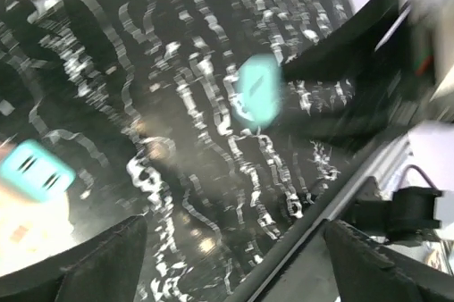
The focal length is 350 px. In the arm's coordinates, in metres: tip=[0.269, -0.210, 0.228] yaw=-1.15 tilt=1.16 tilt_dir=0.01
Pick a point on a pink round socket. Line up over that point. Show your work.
Pink round socket: pixel (27, 230)
Going straight down, the gripper lands at: (72, 224)
Gap right in the picture ≈ -0.041 m
Gap up in the picture ≈ -0.006 m
Picture right, in the arm's axes = (cos(yaw), sin(yaw)) = (cos(-1.15), sin(-1.15)) = (0.408, -0.913)
Picture up, in the arm's axes = (-sin(yaw), cos(yaw)) = (0.913, 0.408)
Move = gap right × picture right + gap up × picture up = -0.041 × (0.408, -0.913) + (-0.006) × (0.913, 0.408) = (-0.022, 0.035) m
Goal = tip + move = (0.269, -0.210) + (-0.022, 0.035) = (0.247, -0.175) m
Length of the move = √((-0.022)² + 0.035²) = 0.041 m
Lined up before the move (within 0.02 m)? 0.041 ≥ 0.02, so no
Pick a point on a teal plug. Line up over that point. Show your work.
Teal plug: pixel (259, 74)
Going straight down, the gripper lands at: (72, 224)
Gap right in the picture ≈ 0.075 m
Gap up in the picture ≈ 0.111 m
Picture right, in the arm's axes = (cos(yaw), sin(yaw)) = (cos(-1.15), sin(-1.15)) = (0.408, -0.913)
Picture up, in the arm's axes = (-sin(yaw), cos(yaw)) = (0.913, 0.408)
Move = gap right × picture right + gap up × picture up = 0.075 × (0.408, -0.913) + 0.111 × (0.913, 0.408) = (0.132, -0.023) m
Goal = tip + move = (0.269, -0.210) + (0.132, -0.023) = (0.401, -0.233) m
Length of the move = √(0.132² + (-0.023)²) = 0.134 m
Lined up before the move (within 0.02 m)? 0.134 ≥ 0.02, so no
